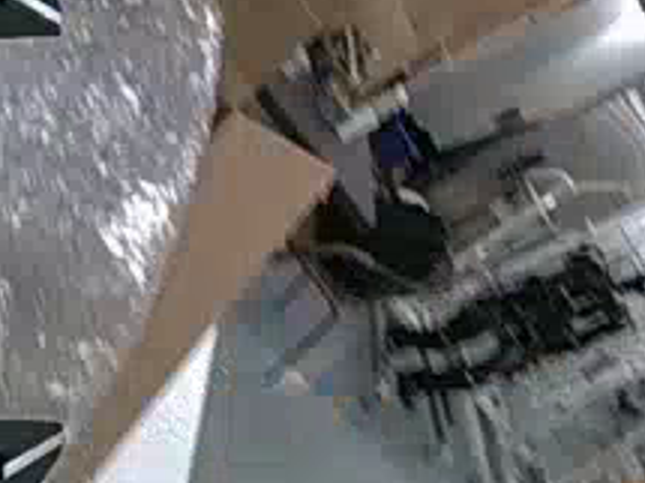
Of the surface at [313, 130] and the surface at [352, 334], nearest the camera position is the surface at [313, 130].
For the surface at [574, 385] versus the surface at [472, 16], the deeper object is the surface at [574, 385].
The distance from the camera to the surface at [583, 433] is 4.7 m.
Measured from the camera, the closer of the surface at [529, 409] and the surface at [403, 241] is the surface at [403, 241].
Straight-line distance, the surface at [583, 433] to the surface at [472, 16]: 3.1 m.
